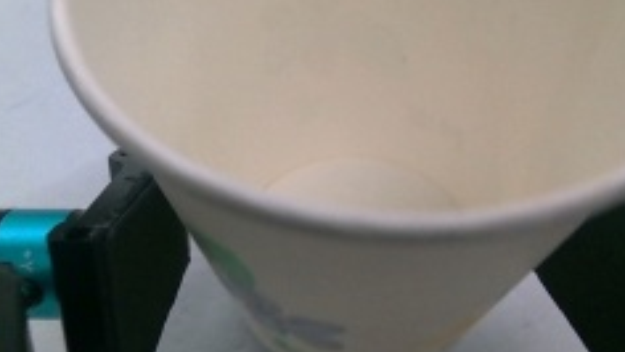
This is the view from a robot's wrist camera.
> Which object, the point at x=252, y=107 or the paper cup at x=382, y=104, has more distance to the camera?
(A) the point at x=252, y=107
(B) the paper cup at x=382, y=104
B
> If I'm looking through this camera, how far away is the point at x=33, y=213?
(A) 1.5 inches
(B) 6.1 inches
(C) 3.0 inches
C
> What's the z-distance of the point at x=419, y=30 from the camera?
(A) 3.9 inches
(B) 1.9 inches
A
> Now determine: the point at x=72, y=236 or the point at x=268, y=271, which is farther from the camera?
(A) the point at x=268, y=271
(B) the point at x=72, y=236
B
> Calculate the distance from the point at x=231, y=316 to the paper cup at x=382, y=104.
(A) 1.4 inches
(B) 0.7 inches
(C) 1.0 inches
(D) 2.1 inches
D
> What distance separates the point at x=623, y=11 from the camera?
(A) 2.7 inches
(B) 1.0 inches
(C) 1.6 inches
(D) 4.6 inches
A
